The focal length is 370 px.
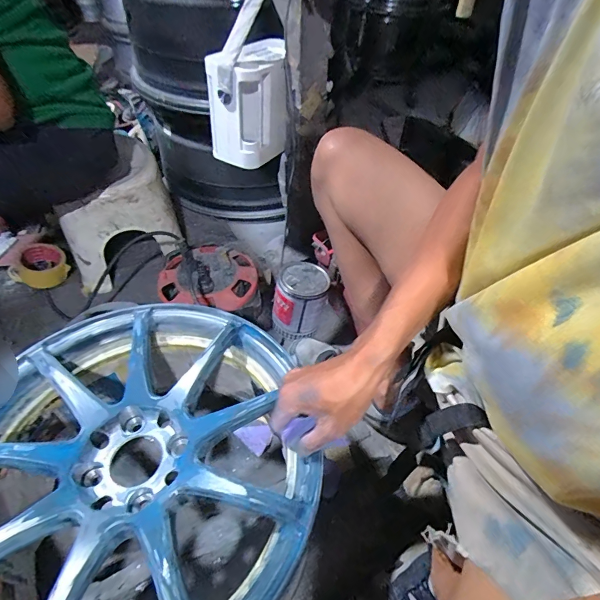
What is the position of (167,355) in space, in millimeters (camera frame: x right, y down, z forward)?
(-215, 91, 609)

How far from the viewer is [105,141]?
2.167ft

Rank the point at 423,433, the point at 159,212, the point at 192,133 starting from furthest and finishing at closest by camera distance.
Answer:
the point at 192,133, the point at 159,212, the point at 423,433

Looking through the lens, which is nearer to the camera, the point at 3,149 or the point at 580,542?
the point at 580,542

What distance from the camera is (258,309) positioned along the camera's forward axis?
77.3cm

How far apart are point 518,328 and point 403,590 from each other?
15.60 inches

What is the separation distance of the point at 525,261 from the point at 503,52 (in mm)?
136

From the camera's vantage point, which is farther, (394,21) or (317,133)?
(394,21)

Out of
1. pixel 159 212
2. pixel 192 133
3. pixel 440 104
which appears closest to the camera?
pixel 159 212

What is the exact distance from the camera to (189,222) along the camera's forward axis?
1.001 m

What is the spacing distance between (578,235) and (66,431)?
2.200 ft

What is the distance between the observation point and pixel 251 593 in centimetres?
35.0

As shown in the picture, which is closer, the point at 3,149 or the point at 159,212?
the point at 3,149

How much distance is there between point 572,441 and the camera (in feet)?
0.620

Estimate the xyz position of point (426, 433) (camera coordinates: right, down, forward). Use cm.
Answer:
(12.9, 13.6, 38.1)

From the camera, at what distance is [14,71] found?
1.743 ft

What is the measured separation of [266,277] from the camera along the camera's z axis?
0.872m

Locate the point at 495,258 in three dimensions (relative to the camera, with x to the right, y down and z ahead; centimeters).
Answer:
(13.9, -3.0, 26.6)

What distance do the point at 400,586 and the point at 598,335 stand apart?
0.430m

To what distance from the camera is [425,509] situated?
1.834ft

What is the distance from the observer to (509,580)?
10.14 inches

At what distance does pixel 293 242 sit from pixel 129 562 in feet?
2.128

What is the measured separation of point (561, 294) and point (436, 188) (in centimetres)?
28.0
